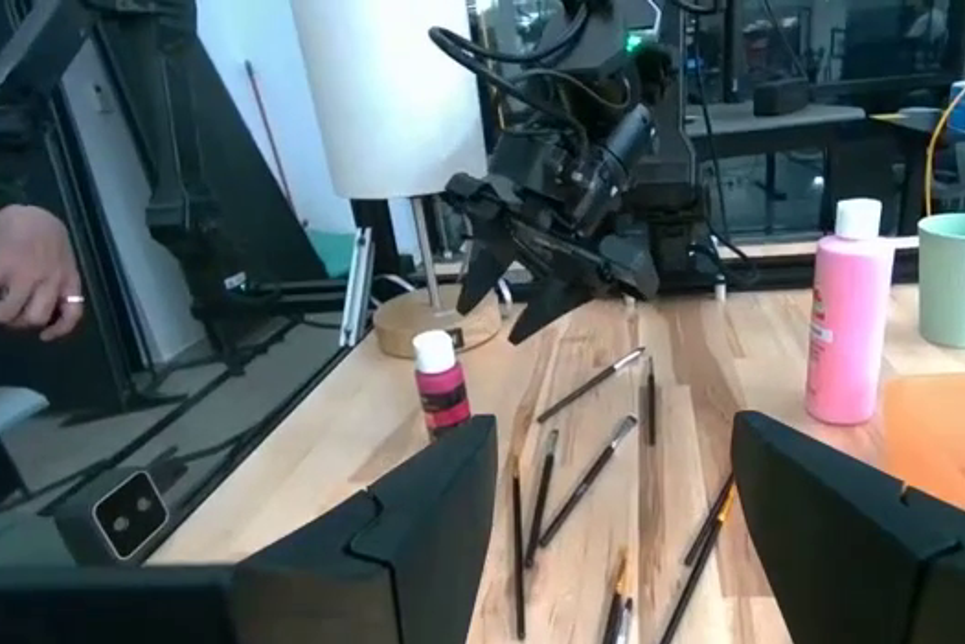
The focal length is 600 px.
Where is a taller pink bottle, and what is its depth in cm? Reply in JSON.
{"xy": [850, 321], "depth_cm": 41.2}
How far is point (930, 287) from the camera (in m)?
0.531
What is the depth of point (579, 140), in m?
0.405
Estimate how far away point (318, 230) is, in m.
3.449
